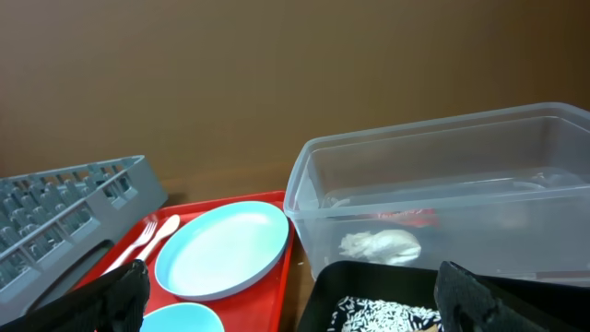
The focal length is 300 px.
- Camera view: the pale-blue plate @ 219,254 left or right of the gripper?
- Left
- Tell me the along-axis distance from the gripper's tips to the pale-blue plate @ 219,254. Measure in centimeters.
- 25 cm
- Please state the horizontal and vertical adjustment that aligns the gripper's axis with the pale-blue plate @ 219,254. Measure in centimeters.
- Left: 10 cm; down: 21 cm
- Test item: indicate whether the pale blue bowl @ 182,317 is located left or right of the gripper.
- Left
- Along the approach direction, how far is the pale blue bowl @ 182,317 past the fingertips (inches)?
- 5 in
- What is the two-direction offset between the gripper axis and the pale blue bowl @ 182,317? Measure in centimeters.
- Left: 10 cm; down: 18 cm
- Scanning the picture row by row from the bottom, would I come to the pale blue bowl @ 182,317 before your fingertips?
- Yes
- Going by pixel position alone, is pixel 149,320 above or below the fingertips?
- Below
